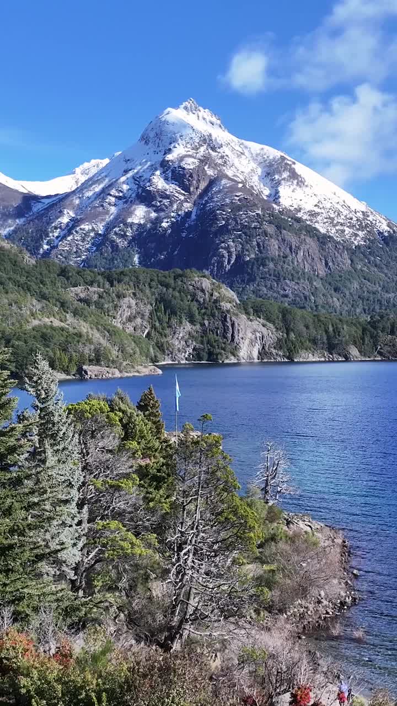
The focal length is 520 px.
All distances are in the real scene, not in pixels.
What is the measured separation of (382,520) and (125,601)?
96.9 ft

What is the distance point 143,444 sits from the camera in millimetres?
38906

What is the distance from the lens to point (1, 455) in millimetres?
19531

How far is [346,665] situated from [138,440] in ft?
64.1

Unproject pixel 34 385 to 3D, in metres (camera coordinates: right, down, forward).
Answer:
(-8.35, 1.67, 26.70)

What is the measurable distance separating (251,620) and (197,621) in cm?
677

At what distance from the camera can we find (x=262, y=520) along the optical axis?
4100cm

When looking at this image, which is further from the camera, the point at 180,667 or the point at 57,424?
the point at 57,424

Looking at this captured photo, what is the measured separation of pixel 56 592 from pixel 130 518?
32.7 feet

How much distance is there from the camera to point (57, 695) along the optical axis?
11.6 m

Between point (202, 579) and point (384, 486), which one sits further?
point (384, 486)

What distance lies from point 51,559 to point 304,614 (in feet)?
58.1

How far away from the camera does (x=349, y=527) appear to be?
4638 centimetres

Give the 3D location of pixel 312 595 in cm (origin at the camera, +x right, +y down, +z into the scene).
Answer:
(747, 1581, 3425)

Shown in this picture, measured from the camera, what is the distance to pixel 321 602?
34.1 metres

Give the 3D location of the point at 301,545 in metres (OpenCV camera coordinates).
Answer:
(7.48, 14.02, 38.19)

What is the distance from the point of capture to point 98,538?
87.6 feet

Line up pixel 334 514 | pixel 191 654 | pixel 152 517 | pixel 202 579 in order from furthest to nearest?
pixel 334 514 → pixel 152 517 → pixel 202 579 → pixel 191 654

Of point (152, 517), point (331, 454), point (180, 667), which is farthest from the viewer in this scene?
point (331, 454)

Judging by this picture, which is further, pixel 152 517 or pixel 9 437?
pixel 152 517

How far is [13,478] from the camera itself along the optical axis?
64.8 feet

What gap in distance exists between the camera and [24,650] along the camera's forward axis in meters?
13.6

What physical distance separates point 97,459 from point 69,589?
730 cm
